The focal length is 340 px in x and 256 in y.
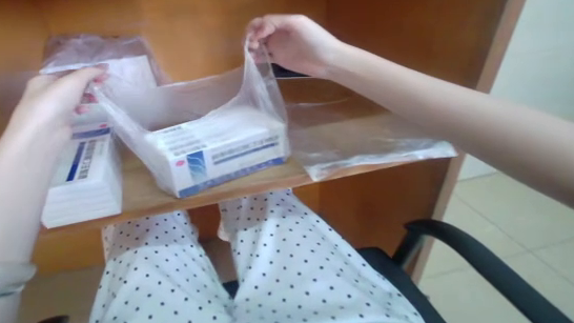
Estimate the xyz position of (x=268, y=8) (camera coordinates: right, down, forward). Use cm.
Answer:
(-2.6, -37.2, 57.8)

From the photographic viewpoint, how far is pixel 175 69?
60.7 cm

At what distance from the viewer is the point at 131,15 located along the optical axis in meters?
0.496

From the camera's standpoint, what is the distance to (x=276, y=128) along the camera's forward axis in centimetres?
40.4

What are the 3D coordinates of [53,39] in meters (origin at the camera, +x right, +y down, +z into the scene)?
(-0.364, -0.241, 0.443)

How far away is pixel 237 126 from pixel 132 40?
29.6 cm

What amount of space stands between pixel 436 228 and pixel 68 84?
1.526ft

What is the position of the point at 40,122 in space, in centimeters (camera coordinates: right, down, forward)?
(-17.6, -3.2, 22.1)

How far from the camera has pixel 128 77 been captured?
445 millimetres

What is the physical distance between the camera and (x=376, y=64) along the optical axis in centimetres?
30.1

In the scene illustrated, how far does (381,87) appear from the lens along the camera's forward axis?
0.304m

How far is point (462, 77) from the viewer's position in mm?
428

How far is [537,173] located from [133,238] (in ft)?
1.585

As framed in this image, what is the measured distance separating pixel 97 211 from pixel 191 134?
143 mm

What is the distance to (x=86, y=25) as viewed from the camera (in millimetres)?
477

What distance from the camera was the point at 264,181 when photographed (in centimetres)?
43.8
